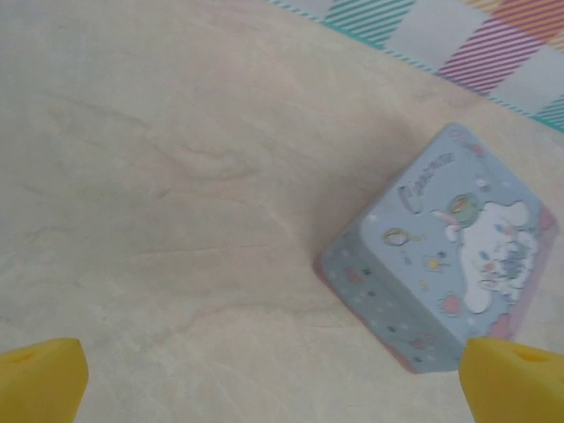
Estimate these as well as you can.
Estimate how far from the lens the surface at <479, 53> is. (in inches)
approximately 19.4 in
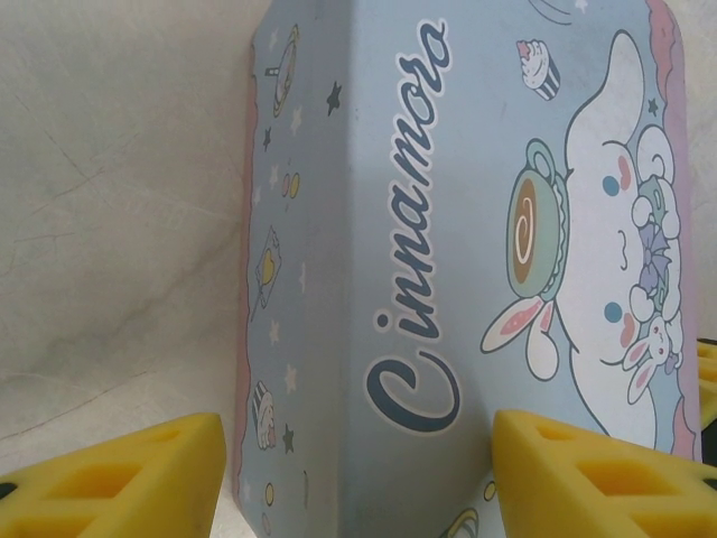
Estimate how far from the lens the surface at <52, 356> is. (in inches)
approximately 4.6 in
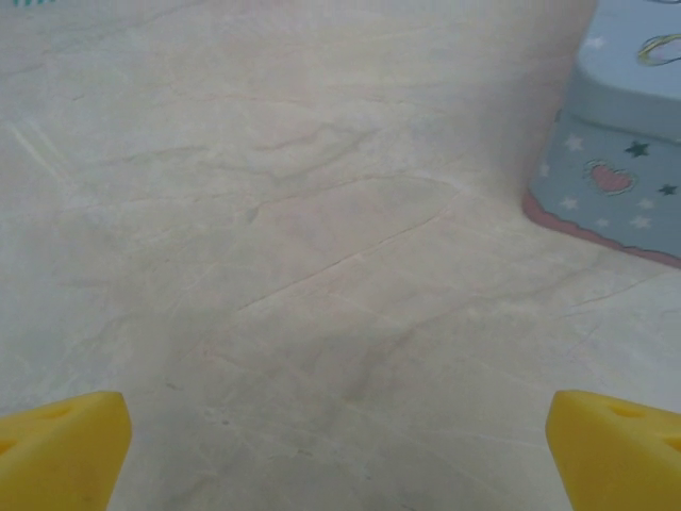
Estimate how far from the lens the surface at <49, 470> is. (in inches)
approximately 2.7 in
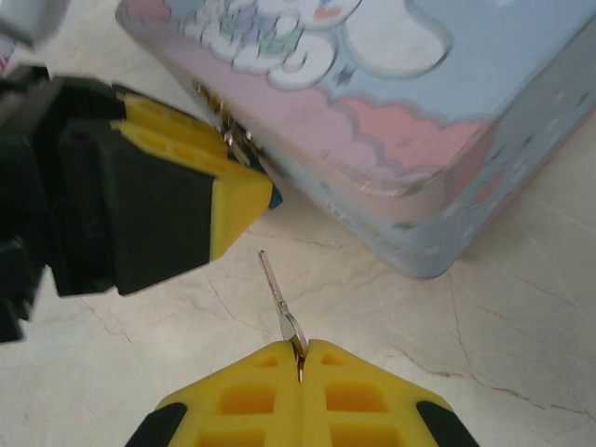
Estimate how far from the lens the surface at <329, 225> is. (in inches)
approximately 7.6 in
